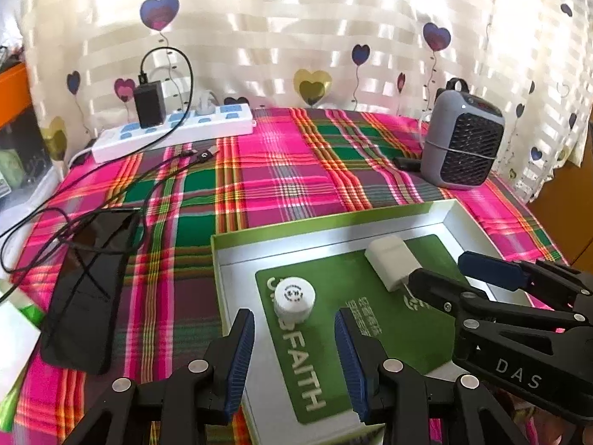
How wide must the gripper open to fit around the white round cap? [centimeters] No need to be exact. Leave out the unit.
3
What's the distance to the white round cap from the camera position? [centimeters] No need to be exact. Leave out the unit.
17
